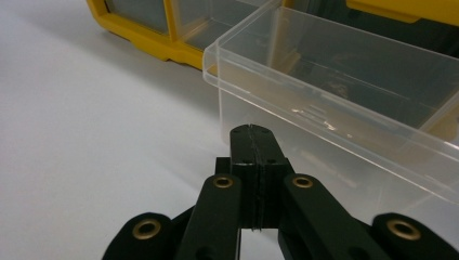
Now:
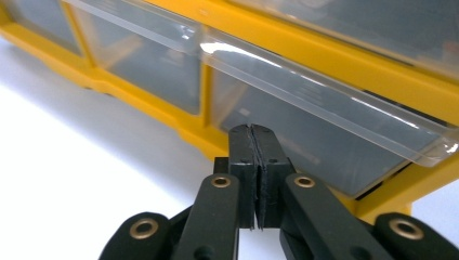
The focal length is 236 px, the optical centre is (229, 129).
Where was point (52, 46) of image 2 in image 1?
[140, 28]
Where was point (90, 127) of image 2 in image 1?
[172, 88]
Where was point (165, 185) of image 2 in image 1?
hidden
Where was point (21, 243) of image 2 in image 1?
[135, 161]
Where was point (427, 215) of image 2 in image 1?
out of view
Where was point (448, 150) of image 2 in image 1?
out of view
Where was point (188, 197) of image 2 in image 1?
hidden
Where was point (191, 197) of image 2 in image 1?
hidden
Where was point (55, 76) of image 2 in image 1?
[139, 53]
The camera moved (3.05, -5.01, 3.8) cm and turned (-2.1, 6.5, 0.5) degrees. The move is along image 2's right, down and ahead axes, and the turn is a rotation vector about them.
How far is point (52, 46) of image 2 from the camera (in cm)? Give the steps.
Match in image 1: (140, 28)
Lens distortion: small
Without the rotation = (140, 28) rotated by (2.1, -6.5, -0.5) degrees = (105, 13)
Disparity in x = 105 - 52 = 53 px
Pixels from centre = 105 - 229 = -124 px
Depth = (focal length * move right - pixels from centre * move ahead) / disparity = (236 * 3.05 - (-124) * 3.8) / 53 = (719.8 - (-471.2)) / 53 = 1191 / 53 = 22.5 cm
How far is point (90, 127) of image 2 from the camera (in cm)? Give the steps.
Match in image 1: (172, 88)
Lens distortion: small
Without the rotation = (172, 88) rotated by (2.1, -6.5, -0.5) degrees = (142, 78)
Disparity in x = 142 - 90 = 52 px
Pixels from centre = 142 - 229 = -87 px
Depth = (focal length * move right - pixels from centre * move ahead) / disparity = (236 * 3.05 - (-87) * 3.8) / 52 = (719.8 - (-330.6)) / 52 = 1050.4 / 52 = 20.2 cm
